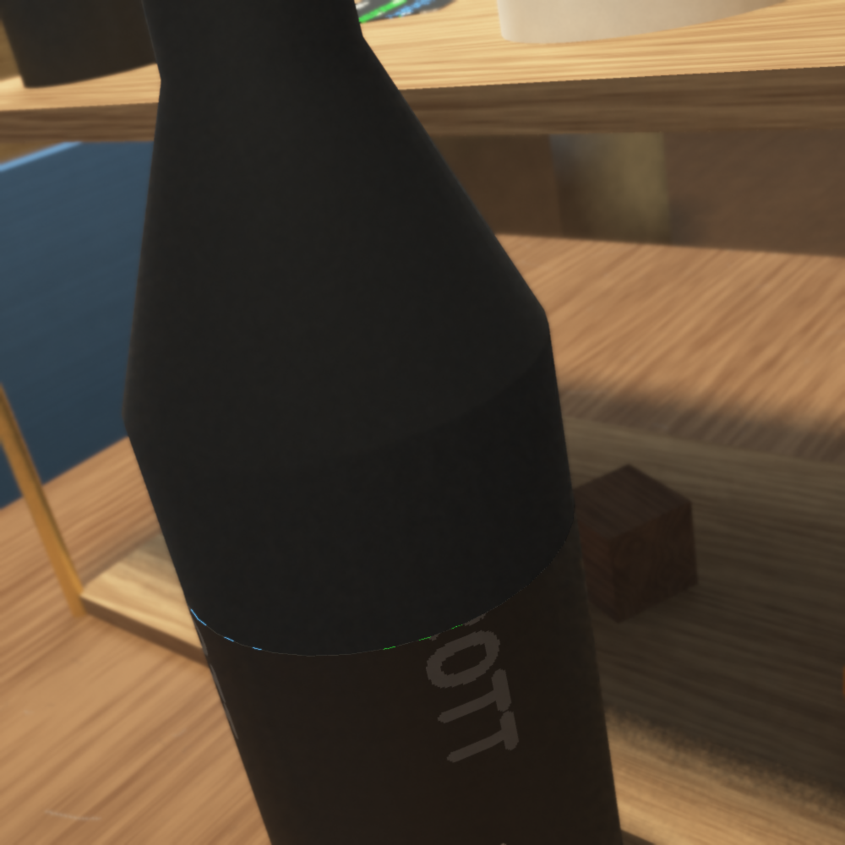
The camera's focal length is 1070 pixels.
Distance (pixel x=341, y=822, pixel x=641, y=769) (centimetres)	15.6
depth of pixel x=112, y=820 (centimetres)	35.6
pixel x=844, y=493 depth (from camera) (centimetres)	42.7
distance to pixel x=717, y=691 minus distance to pixel x=170, y=7 (centimetres)	19.3
pixel x=641, y=769 z-depth (centimetres)	32.1
pixel x=758, y=193 depth from viewpoint (centimetres)	312.4
